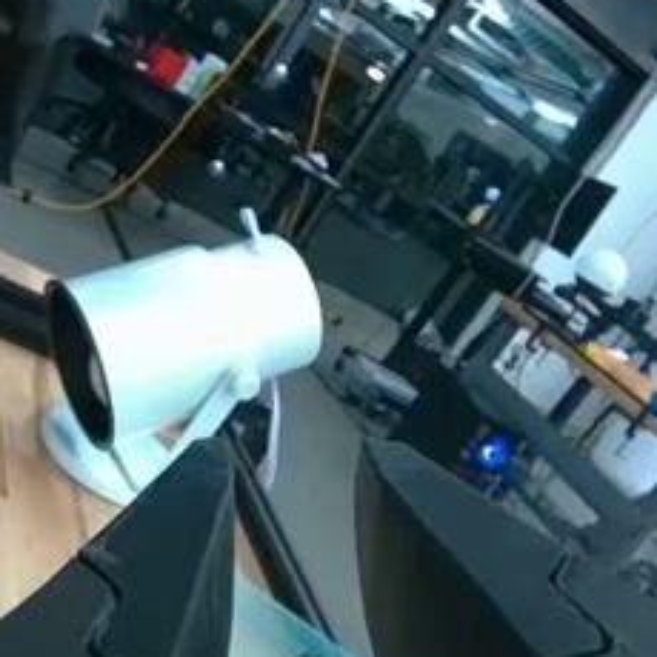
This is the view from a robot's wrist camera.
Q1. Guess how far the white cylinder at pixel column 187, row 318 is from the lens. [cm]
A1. 54.8 cm

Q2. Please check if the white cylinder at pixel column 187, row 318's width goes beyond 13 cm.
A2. no

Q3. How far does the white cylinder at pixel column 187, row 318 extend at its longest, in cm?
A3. 17.2 cm

